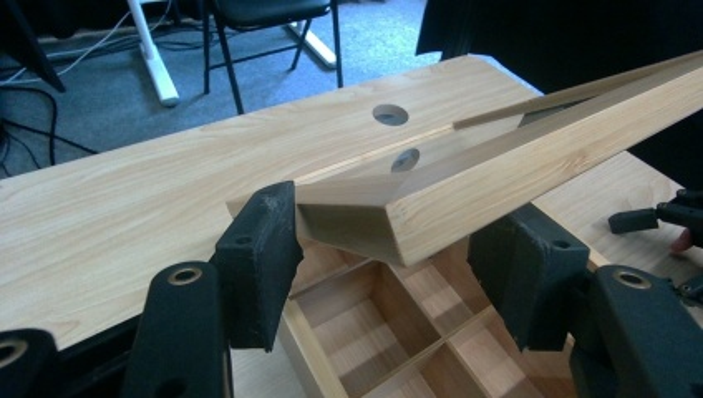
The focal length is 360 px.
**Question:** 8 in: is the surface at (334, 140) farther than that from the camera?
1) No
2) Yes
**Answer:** 2)

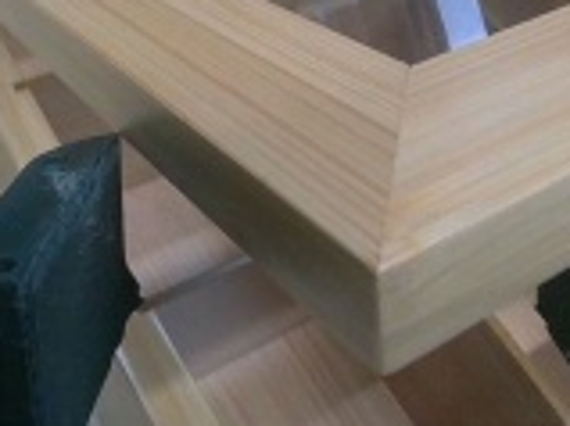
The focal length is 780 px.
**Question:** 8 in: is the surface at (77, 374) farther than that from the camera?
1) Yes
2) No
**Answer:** 2)

